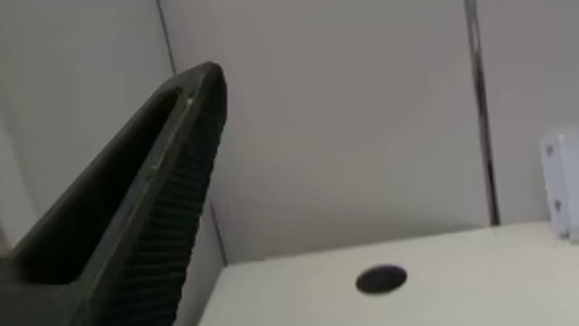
camera to the surface at <560, 76> distance pls
(in mm)

687

I want to know how far the surface at <95, 8> is from the camera. (in mm)

620

How much distance lies between the surface at <500, 230> and the surface at <4, 44>, point to point? (in mm)

553

Is the surface at <508, 192> further away from the camera than the surface at <4, 44>? Answer yes or no.

yes

Depth reading at the surface at <410, 301>? (in mm)

674

What depth does the camera see the surface at <500, 230> at? (in mm)

757

What depth does the camera see the surface at <564, 151> at? (in mm)

704

